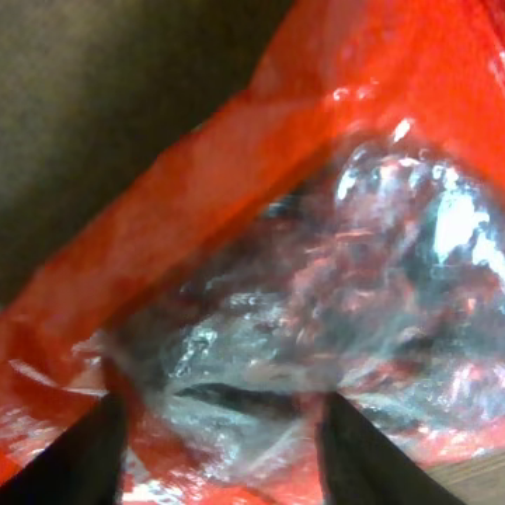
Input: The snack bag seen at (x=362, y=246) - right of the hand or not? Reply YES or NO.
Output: YES
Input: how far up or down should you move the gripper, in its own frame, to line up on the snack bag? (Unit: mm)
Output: up 35
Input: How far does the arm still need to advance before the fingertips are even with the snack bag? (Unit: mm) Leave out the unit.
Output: 10
